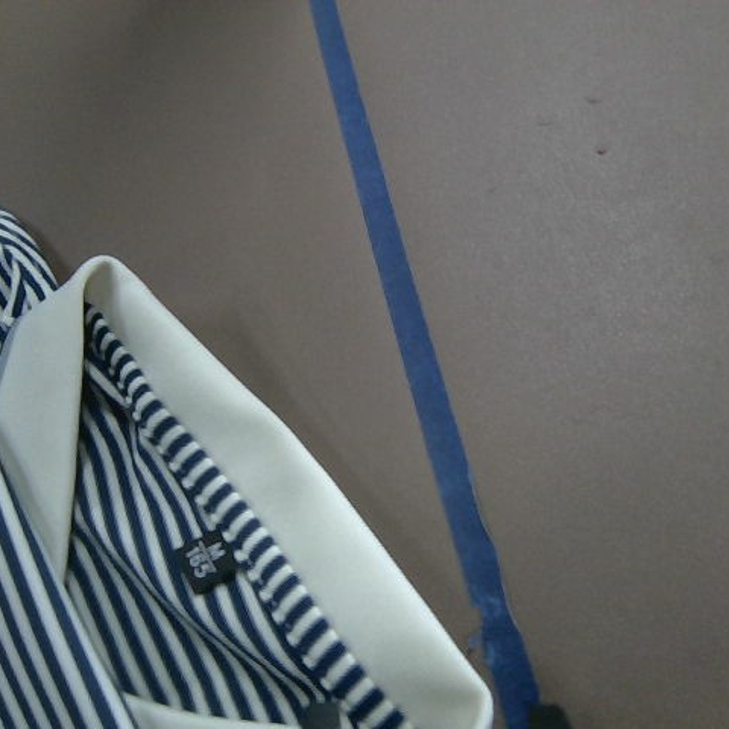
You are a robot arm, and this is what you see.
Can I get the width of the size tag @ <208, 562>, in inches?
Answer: 0.5 in
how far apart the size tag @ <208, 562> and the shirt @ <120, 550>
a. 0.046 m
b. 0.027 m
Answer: b.
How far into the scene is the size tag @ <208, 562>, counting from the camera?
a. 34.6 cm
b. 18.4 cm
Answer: b.
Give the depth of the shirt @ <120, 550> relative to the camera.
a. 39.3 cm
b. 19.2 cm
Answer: b.
